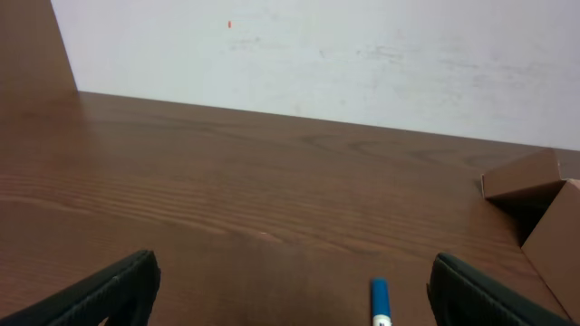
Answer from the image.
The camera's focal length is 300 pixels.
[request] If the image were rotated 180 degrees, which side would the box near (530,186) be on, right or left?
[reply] Left
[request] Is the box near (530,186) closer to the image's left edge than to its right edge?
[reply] No
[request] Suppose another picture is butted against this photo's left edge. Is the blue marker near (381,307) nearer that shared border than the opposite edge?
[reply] No
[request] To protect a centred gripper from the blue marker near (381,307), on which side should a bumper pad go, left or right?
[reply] Right
